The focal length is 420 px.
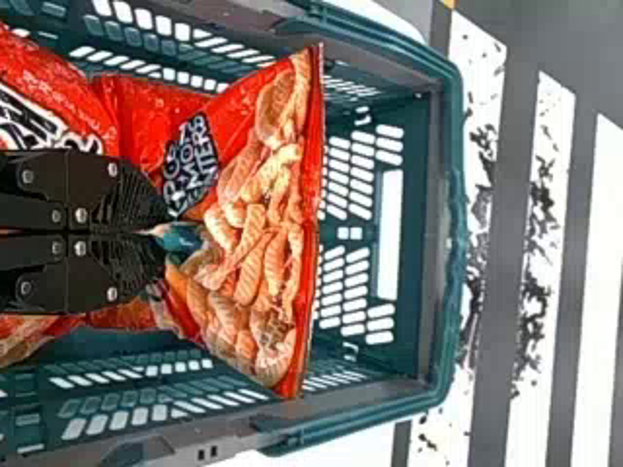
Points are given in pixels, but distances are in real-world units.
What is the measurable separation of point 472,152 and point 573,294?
1.228 m

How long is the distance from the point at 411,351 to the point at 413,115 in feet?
0.499

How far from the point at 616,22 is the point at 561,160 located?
116.4cm

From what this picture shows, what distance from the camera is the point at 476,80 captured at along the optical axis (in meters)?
1.824

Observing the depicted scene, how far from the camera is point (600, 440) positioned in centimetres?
273.0

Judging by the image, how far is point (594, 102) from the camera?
8.378 ft

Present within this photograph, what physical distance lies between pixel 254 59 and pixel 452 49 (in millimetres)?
1734

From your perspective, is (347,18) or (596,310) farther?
(596,310)

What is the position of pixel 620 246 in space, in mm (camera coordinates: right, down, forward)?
(2034, 83, 2840)

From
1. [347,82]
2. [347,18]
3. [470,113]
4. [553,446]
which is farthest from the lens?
[553,446]

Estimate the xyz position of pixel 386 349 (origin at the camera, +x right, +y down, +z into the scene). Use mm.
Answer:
(50, 78, 285)

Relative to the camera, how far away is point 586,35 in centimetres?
247.2

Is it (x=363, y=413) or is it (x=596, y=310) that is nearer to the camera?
(x=363, y=413)

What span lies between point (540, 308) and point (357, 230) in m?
2.246

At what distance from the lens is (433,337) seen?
0.256 metres

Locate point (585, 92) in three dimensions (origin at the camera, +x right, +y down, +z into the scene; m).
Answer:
(1.574, -0.816, 2.468)

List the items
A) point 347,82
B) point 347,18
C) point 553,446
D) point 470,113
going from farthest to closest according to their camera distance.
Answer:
1. point 553,446
2. point 470,113
3. point 347,82
4. point 347,18

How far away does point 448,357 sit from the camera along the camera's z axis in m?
0.254

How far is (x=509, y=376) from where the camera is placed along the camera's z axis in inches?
80.68

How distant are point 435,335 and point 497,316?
1.916 meters

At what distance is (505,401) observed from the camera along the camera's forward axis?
80.27 inches

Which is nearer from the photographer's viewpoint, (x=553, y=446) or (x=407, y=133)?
(x=407, y=133)

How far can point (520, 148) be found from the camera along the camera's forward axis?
2.062 m
